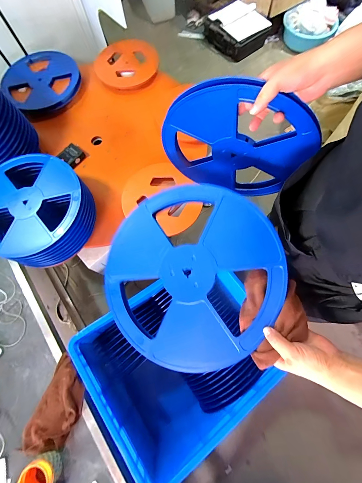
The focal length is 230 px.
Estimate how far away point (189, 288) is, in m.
0.406
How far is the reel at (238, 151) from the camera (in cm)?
49.0
